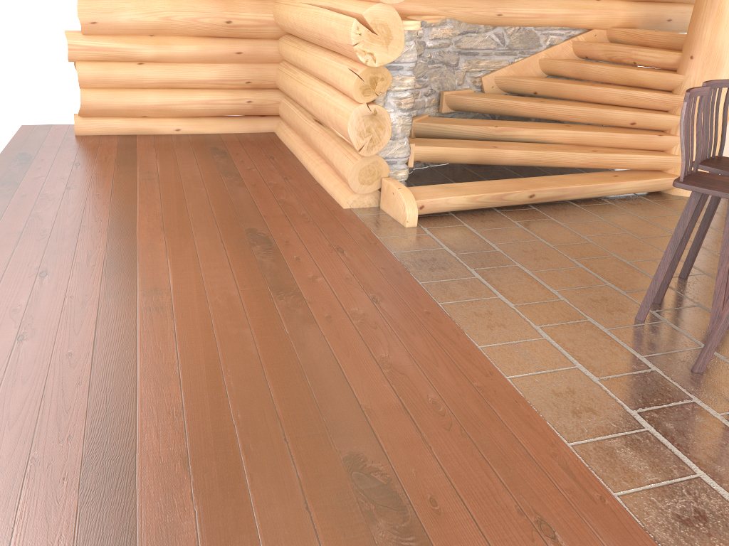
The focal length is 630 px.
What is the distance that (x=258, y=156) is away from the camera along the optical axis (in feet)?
22.5

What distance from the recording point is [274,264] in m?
4.25

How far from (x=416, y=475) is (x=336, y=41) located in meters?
3.83

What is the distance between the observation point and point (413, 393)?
297 centimetres

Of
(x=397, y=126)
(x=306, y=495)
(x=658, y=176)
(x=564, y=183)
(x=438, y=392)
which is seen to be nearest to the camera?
(x=306, y=495)

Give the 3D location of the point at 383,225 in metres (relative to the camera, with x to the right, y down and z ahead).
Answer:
(0.15, -0.38, 5.05)

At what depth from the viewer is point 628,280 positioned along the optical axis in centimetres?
428

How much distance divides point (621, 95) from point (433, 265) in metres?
3.23

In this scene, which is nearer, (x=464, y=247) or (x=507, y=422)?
(x=507, y=422)

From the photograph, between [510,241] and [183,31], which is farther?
[183,31]

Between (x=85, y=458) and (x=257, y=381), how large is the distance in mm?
816

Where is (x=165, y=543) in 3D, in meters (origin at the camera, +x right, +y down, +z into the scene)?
(-0.67, 0.91, 2.12)

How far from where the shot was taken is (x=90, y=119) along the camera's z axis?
24.1ft

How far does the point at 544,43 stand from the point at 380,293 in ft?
14.0

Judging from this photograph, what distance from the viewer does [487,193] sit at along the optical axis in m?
5.32

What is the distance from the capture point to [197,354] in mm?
3193

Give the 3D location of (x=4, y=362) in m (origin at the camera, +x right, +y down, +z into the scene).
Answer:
(-1.74, 0.43, 3.04)

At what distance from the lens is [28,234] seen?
452 cm

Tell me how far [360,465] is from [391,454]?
0.15 m

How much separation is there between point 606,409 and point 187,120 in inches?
247

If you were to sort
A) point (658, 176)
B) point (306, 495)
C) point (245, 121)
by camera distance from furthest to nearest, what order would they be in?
point (245, 121) → point (658, 176) → point (306, 495)

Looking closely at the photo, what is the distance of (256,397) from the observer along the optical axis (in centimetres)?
288

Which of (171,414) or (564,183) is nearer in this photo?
(171,414)
